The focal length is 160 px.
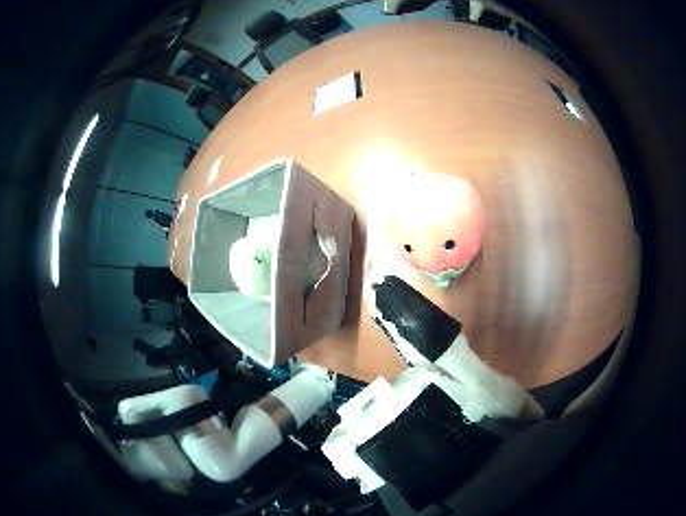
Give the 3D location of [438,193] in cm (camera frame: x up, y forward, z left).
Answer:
(6.3, 14.2, -9.4)

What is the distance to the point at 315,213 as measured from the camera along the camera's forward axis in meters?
0.19

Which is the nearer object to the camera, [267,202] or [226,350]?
[267,202]

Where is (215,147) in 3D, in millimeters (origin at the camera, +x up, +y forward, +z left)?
(764, 792, 879)

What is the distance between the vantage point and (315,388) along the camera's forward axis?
301mm

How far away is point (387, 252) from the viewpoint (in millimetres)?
263

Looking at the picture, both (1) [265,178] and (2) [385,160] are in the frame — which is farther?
(2) [385,160]

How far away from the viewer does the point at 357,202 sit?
0.29 metres

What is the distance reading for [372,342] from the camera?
26.3 centimetres

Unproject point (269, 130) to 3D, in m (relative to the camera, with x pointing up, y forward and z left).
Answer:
(0.466, 0.464, 0.264)

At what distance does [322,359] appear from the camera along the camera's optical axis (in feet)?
1.00

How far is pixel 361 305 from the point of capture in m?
0.28

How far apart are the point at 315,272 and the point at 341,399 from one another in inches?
13.29

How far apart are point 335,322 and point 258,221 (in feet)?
1.11

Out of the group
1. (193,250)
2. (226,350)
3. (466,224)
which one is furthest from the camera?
(226,350)

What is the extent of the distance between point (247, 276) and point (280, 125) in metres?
0.51

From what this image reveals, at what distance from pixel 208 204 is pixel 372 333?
1.521 feet

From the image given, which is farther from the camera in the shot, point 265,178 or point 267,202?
point 267,202

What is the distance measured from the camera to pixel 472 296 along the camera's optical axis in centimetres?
19.8

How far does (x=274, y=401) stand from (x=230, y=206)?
43.0cm

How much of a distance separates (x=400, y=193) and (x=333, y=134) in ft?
0.94

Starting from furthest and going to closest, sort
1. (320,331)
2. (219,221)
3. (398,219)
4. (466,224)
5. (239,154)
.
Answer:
(239,154)
(219,221)
(320,331)
(398,219)
(466,224)

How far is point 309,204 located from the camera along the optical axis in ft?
0.60
